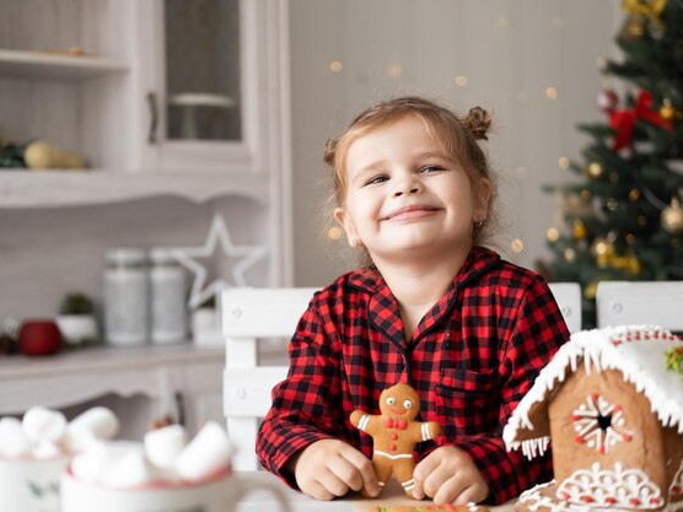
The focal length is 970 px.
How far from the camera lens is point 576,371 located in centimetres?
72

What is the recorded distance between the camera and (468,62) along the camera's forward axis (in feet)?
10.8

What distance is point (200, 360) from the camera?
2.39 m

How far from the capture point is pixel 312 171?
2945 mm

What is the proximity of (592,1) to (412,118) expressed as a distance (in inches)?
110

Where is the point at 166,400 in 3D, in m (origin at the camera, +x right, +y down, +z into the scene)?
(-0.42, 0.35, 2.34)

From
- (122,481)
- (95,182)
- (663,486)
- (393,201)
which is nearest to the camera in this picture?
(122,481)

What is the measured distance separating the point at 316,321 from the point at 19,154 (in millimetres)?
1484

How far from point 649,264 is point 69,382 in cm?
153

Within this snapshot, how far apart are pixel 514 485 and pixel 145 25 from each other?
184 cm

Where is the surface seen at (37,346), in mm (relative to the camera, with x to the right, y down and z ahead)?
(-724, 216, 2315)

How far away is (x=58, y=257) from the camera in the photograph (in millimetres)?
2629

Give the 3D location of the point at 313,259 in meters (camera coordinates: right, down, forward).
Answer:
(-0.08, 0.01, 2.94)

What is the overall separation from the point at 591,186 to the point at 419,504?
2.12 meters

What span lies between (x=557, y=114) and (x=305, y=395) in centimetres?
270

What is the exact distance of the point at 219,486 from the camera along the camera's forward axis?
482 mm

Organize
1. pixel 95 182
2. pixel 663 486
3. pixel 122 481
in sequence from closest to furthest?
pixel 122 481, pixel 663 486, pixel 95 182

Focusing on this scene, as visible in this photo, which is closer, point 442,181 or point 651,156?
point 442,181

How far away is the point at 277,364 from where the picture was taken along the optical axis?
2.51 m

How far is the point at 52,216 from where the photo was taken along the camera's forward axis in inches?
103

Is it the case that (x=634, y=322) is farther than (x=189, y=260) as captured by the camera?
No

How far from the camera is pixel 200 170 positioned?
247cm

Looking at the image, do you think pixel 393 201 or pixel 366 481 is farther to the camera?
pixel 393 201
